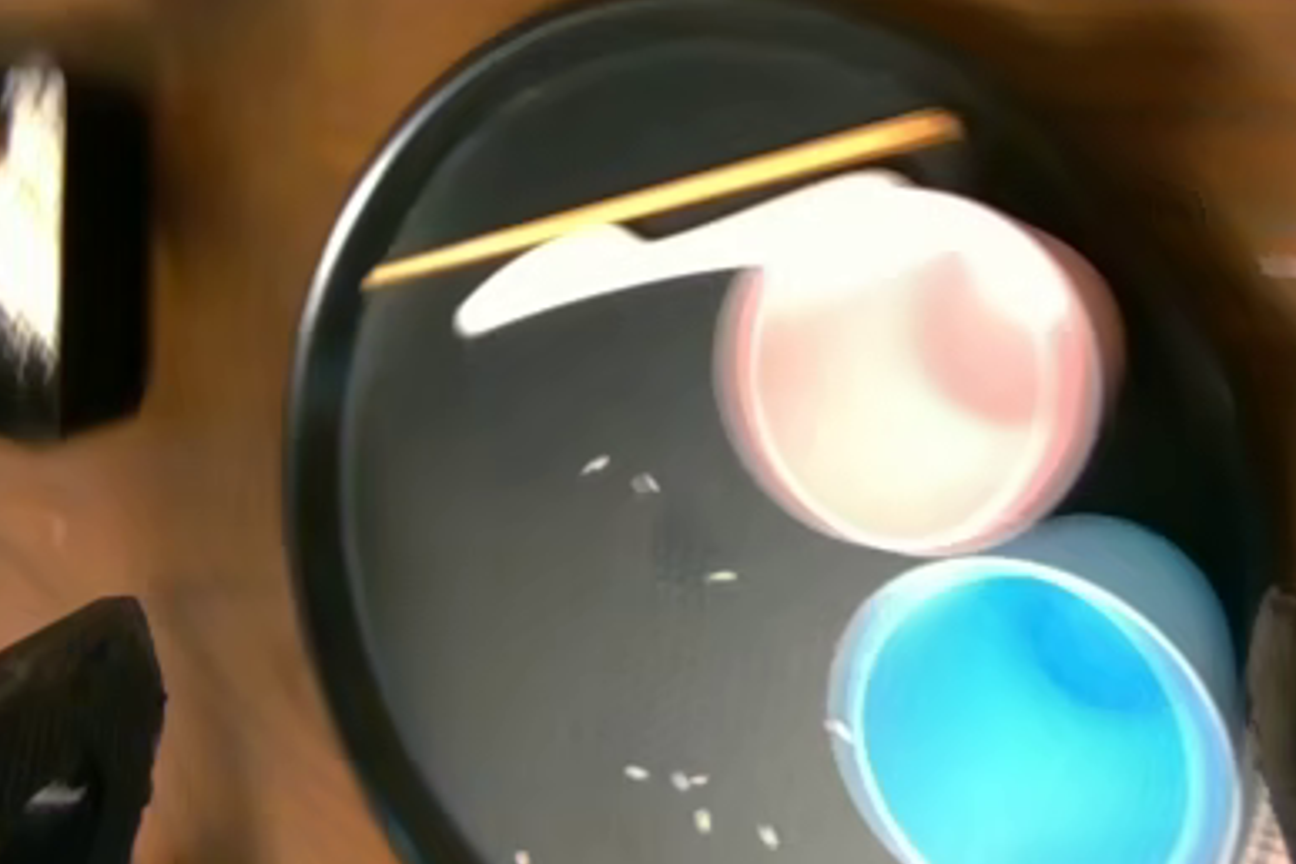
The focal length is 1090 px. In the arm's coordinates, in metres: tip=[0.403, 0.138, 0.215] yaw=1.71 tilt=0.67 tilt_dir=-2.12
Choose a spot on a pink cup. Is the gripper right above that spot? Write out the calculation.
Pink cup: at (915, 360)
Spot straight below the gripper: (1076, 450)
Error right in the picture ≈ -0.038 m
Error up in the picture ≈ 0.015 m
Picture right, in the arm's axes = (cos(yaw), sin(yaw)) = (cos(1.71), sin(1.71)) = (-0.139, 0.990)
Picture up, in the arm's axes = (-sin(yaw), cos(yaw)) = (-0.990, -0.139)
Move = error right × picture right + error up × picture up = -0.038 × (-0.139, 0.990) + 0.015 × (-0.990, -0.139) = (-0.010, -0.040) m
Target = tip + move = (0.403, 0.138) + (-0.010, -0.040) = (0.393, 0.098) m
Distance to move = √((-0.010)² + (-0.040)²) = 0.041 m
Lined up (within 0.02 m)? 0.041 ≥ 0.02, so no
